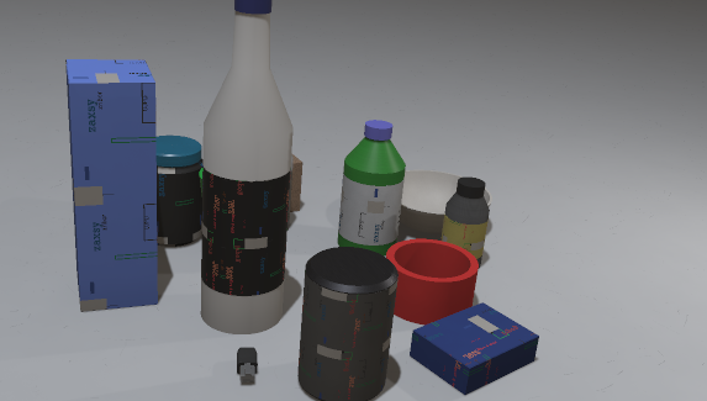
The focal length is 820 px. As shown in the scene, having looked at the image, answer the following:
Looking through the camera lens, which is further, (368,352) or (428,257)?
(428,257)

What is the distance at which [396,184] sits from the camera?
2.895 ft

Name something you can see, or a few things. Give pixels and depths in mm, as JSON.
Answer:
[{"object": "jar", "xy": [178, 190], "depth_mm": 860}, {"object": "can", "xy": [346, 325], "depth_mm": 626}, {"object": "box", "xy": [114, 181], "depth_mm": 717}]

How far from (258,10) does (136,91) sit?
5.05 inches

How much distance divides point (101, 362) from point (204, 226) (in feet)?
0.46

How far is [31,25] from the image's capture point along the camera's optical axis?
1.78 meters

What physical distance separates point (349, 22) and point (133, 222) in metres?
1.48

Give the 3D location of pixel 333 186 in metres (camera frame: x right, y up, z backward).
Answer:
(-0.026, 0.018, -1.086)

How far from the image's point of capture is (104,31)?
178.8cm

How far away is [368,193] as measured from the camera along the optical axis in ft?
2.87

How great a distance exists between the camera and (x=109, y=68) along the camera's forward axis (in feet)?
2.36

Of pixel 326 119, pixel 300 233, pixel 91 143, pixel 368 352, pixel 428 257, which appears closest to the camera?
pixel 368 352

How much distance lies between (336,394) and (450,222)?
0.938 feet

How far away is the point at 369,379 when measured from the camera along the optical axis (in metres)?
0.65

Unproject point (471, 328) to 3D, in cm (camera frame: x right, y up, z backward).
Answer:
(10.6, -11.5, -73.1)

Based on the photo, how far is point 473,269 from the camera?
0.79m

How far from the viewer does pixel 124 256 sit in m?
0.75

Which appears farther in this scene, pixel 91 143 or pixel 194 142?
pixel 194 142
